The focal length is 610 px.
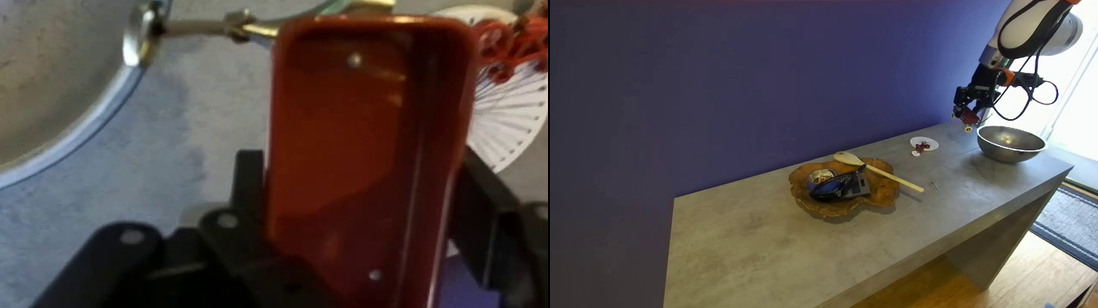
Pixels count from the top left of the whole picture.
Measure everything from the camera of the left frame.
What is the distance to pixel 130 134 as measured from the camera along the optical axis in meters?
0.302

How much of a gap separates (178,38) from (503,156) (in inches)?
7.25

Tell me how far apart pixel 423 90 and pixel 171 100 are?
16.6cm

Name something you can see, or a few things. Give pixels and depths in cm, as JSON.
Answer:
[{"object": "red trolley", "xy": [345, 105], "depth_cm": 15.8}]

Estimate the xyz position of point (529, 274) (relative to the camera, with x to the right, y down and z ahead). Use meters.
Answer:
(0.041, 0.019, 0.103)

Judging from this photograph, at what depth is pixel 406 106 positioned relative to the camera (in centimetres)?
15.8

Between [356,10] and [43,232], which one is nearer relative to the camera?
[356,10]

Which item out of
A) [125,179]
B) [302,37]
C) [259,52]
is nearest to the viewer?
[302,37]

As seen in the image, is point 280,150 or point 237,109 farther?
point 237,109

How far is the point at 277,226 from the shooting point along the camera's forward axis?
167 mm

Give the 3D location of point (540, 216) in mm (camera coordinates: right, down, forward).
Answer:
(54, 12, 128)

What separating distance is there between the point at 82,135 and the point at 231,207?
98 mm

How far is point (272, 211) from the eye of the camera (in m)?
0.156

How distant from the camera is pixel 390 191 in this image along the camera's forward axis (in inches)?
6.58

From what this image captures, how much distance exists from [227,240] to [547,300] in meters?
0.055

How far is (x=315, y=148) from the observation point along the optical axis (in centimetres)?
16.1

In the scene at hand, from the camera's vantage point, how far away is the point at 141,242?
11.4cm

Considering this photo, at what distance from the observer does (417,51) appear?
0.151 metres
